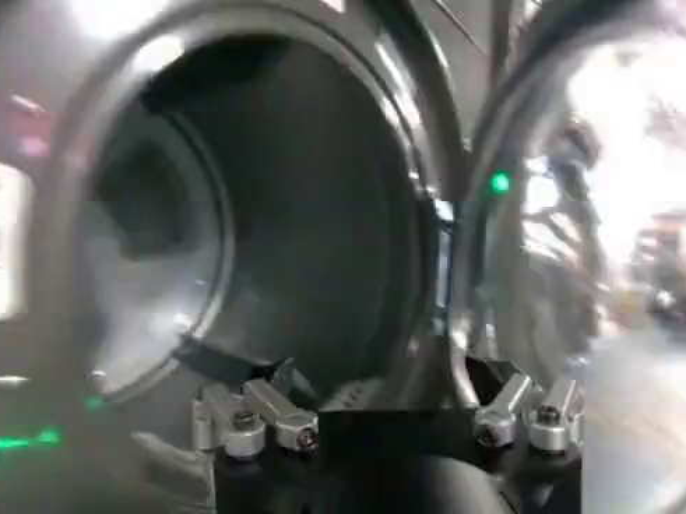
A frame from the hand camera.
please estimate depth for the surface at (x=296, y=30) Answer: 16.4 in
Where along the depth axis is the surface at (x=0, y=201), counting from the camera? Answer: 9.5 in
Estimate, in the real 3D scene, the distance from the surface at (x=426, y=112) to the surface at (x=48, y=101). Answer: 16.1 in
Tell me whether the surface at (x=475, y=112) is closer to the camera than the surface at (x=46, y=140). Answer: No
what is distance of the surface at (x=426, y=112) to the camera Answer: 21.9 in
